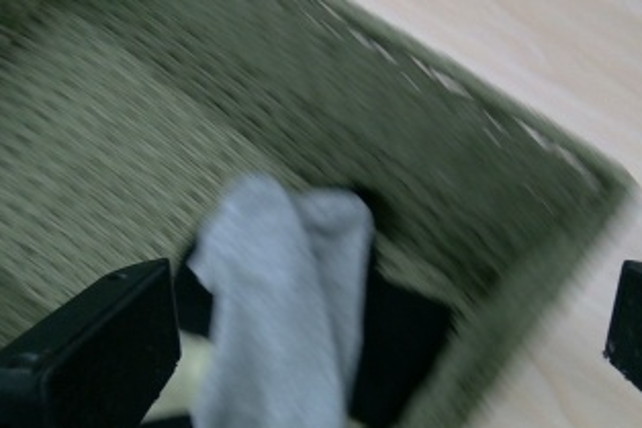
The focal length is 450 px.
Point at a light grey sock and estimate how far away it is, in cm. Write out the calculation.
Position in the image: (279, 257)
Endpoints: (213, 329), (358, 343)
Size in pixels = √((358 − 213)² + (343 − 329)²) = 146 px
Real size ≈ 7.4 cm
Depth = focal length × real size ÷ size in pixels = 450 × 7.4 ÷ 146 = 22.8 cm
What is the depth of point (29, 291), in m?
0.282
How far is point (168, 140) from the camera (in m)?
0.292
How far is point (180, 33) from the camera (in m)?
0.299
